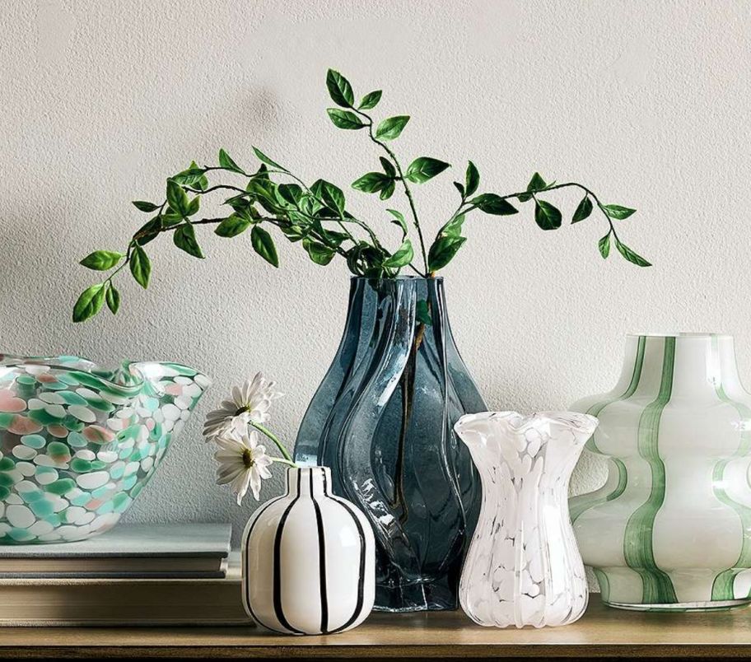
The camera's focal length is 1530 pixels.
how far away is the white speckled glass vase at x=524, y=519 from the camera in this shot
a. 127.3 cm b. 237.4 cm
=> a. 127.3 cm
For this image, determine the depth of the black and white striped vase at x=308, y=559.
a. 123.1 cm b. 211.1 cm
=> a. 123.1 cm
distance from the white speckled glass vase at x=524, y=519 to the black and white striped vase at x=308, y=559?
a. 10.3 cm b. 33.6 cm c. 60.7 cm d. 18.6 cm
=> d. 18.6 cm
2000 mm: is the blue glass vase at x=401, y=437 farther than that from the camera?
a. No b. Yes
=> a. No
